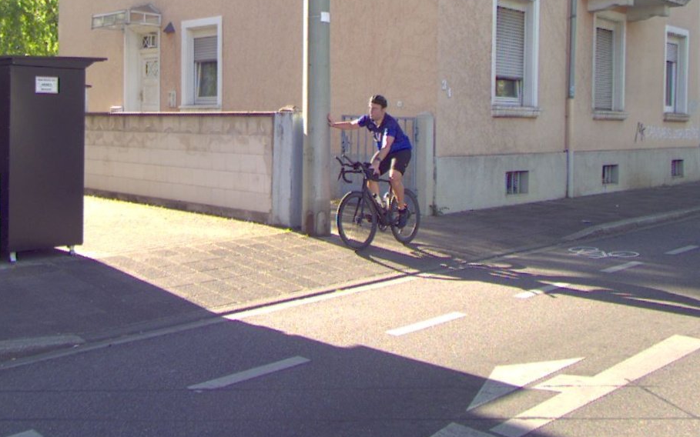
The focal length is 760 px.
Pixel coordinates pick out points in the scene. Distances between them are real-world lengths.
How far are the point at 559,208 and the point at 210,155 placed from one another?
20.1 feet

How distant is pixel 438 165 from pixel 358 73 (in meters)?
2.17

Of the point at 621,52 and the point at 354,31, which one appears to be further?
the point at 621,52

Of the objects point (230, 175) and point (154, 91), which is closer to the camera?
point (230, 175)

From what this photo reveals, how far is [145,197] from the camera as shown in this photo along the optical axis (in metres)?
12.0

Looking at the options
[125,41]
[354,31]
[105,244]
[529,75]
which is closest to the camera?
[105,244]

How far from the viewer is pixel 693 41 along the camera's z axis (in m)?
21.6

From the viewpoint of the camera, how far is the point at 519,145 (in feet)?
48.2

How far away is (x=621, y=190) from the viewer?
1741cm

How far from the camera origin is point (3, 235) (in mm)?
7030

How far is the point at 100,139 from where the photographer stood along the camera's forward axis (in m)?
12.7

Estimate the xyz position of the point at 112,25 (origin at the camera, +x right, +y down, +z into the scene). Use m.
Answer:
(-5.67, -4.45, 17.47)

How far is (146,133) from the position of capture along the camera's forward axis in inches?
466

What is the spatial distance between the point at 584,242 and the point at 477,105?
331 centimetres

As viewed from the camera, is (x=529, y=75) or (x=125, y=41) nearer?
(x=529, y=75)

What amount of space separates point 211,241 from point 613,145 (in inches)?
457

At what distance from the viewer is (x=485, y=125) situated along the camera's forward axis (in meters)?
13.8

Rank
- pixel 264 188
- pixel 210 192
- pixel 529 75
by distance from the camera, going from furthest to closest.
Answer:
pixel 529 75
pixel 210 192
pixel 264 188

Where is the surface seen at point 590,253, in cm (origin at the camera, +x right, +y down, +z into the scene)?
(278, 36, 1011)

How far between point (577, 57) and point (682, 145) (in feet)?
21.2

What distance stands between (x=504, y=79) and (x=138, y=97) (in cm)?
831

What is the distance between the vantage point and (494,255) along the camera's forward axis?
386 inches

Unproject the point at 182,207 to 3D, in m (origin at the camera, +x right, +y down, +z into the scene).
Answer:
(-2.49, -0.13, 11.23)
